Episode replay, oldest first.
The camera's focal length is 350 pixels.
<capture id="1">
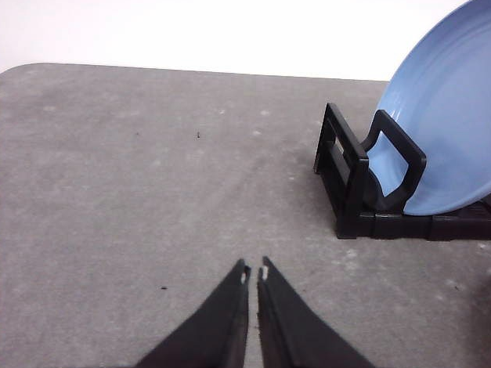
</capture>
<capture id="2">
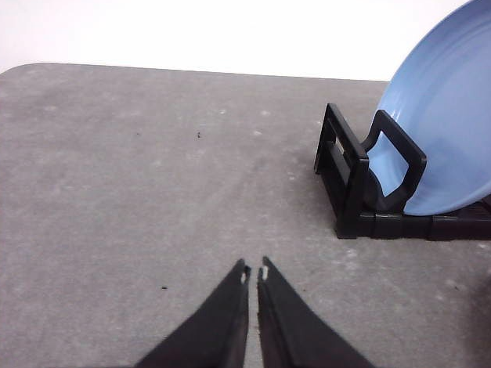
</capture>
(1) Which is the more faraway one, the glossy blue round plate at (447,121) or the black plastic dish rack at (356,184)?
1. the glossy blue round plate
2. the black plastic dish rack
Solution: 1
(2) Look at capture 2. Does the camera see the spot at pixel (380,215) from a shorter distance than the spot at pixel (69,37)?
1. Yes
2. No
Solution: 1
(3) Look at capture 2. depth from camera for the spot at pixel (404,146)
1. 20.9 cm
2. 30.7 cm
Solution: 2
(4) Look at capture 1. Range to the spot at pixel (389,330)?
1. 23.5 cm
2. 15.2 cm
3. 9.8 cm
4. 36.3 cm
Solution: 1
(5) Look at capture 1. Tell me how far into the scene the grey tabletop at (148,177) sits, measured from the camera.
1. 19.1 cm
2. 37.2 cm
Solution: 2
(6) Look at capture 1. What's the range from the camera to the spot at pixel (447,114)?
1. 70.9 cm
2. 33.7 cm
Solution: 2
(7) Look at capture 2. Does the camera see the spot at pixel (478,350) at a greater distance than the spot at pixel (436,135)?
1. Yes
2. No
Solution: 2
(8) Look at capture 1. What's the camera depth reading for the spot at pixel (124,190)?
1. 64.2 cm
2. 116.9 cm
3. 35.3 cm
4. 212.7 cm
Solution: 3
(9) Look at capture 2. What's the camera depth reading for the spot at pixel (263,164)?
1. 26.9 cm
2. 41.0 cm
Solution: 2
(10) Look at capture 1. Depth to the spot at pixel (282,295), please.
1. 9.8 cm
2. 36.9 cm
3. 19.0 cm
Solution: 1
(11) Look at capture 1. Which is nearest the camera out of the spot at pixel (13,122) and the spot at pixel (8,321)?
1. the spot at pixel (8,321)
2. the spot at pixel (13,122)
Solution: 1
